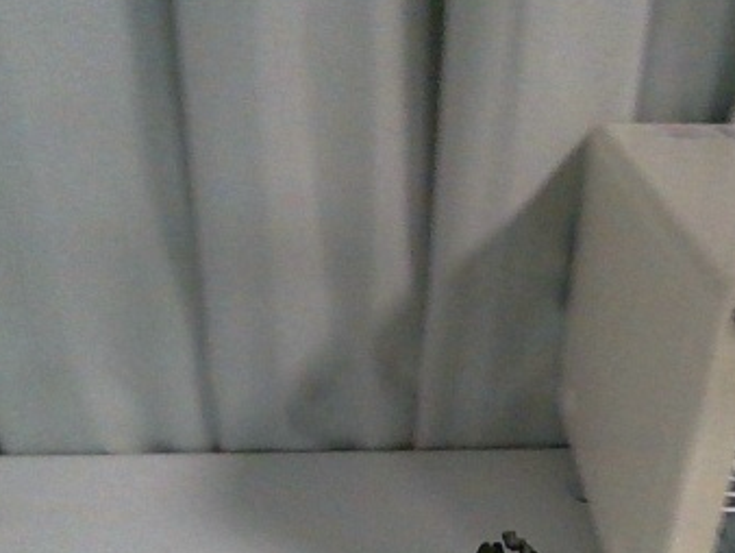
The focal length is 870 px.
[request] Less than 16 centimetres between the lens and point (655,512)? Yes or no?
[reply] No.
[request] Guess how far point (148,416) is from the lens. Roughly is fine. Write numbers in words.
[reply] Fifty-one centimetres.
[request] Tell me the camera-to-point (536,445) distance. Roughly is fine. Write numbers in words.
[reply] Fifty-two centimetres.
